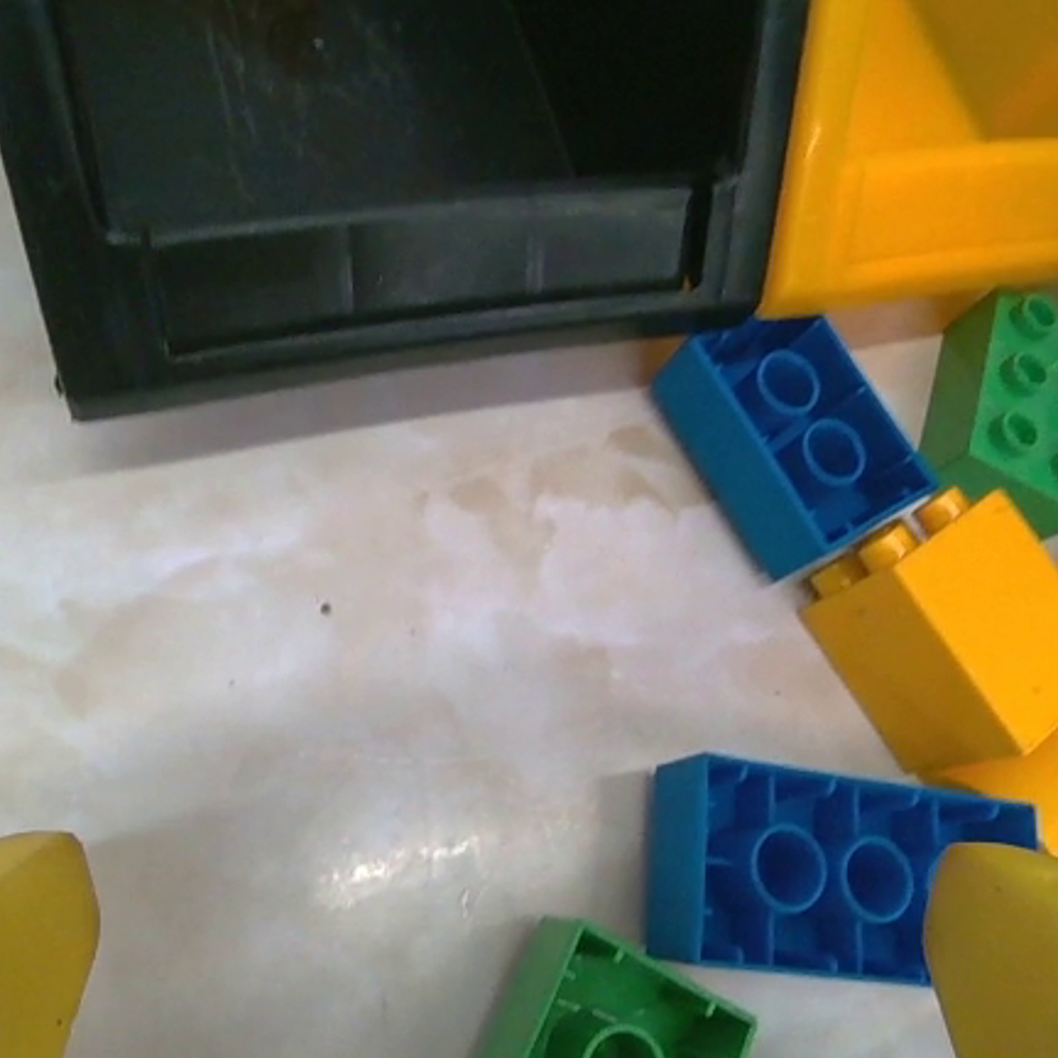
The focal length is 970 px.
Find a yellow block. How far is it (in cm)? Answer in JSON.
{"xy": [973, 628], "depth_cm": 16.6}
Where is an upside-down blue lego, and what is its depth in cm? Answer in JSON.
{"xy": [799, 860], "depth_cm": 15.4}
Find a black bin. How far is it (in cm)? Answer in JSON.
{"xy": [397, 309], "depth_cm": 15.5}
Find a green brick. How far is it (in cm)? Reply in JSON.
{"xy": [1027, 402], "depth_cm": 20.4}
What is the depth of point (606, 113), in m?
0.195
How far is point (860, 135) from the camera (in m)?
0.174
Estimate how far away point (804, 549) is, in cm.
17.7
